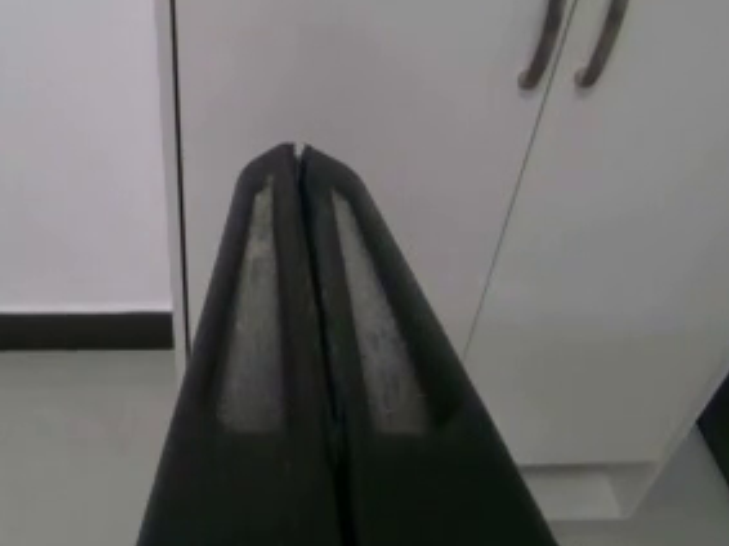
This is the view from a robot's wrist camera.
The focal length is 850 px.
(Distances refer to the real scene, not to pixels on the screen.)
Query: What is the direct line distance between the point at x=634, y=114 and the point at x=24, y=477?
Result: About 80.0 cm
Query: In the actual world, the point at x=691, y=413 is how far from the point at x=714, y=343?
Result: About 10.8 cm
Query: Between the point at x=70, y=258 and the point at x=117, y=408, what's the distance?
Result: About 20.8 cm
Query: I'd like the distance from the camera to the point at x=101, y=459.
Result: About 103.6 cm
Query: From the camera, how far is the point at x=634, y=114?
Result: About 61.0 cm
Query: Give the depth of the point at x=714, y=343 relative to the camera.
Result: About 82.9 cm
